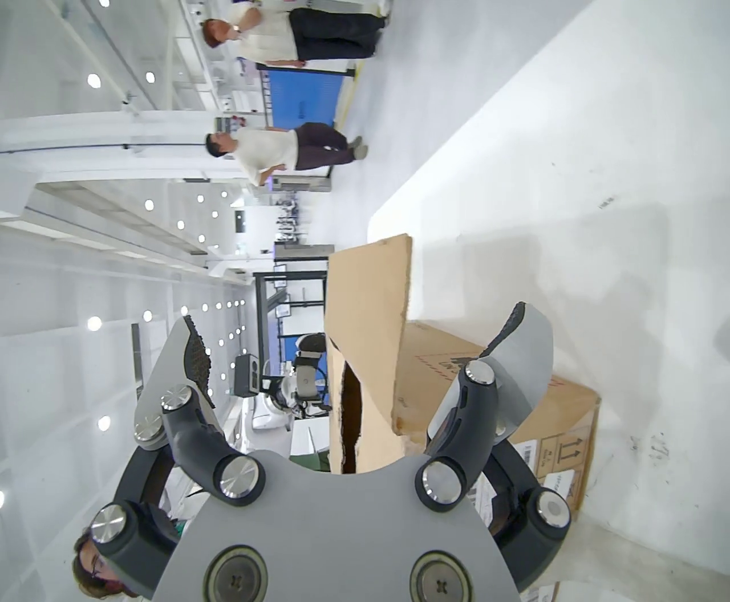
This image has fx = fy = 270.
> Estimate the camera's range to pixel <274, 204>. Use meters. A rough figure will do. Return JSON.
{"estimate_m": 5.7}
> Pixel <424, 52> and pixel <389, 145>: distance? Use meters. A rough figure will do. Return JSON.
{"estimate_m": 0.8}
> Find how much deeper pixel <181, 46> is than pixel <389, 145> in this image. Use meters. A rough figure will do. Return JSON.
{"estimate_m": 1.4}
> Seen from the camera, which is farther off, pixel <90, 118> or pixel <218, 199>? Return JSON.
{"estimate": "pixel <218, 199>"}
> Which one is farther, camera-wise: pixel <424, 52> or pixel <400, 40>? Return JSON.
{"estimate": "pixel <400, 40>"}
